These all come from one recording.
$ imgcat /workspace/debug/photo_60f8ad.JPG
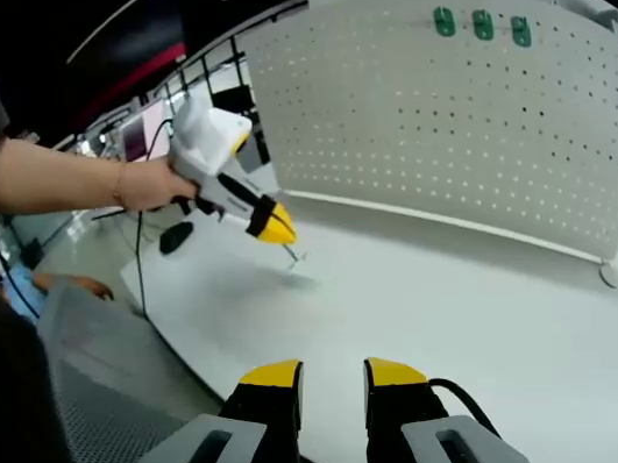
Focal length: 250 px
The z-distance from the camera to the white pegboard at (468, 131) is 27 cm.
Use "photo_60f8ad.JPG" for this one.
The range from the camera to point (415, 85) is 28 cm.
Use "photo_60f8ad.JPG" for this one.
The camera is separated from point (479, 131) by 25 cm.
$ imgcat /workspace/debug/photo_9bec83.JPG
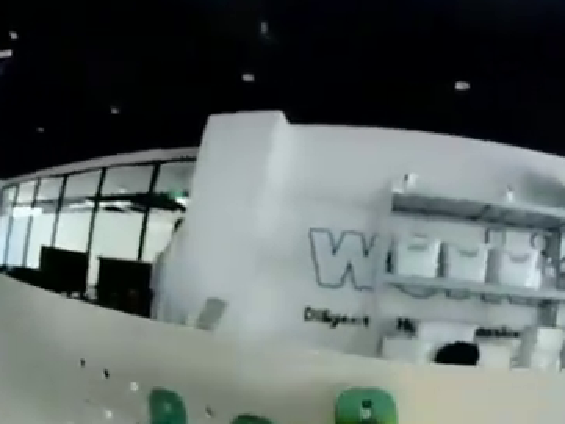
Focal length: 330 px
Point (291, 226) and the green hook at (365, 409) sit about 266 cm from each other.
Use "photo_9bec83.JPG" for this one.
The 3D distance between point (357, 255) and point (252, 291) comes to 87 cm.
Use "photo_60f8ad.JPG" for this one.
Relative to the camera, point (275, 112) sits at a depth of 45 cm.
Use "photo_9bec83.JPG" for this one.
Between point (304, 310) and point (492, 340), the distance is 147 cm.
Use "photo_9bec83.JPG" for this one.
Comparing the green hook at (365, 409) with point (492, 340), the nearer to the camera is the green hook at (365, 409).
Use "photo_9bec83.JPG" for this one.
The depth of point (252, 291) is 253 cm.
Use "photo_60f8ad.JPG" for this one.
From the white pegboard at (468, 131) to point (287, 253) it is 33 cm.
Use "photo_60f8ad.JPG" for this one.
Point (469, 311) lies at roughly 22 cm from the camera.
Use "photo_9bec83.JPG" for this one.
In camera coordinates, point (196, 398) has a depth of 14 cm.
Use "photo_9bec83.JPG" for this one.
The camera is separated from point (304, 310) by 257 cm.
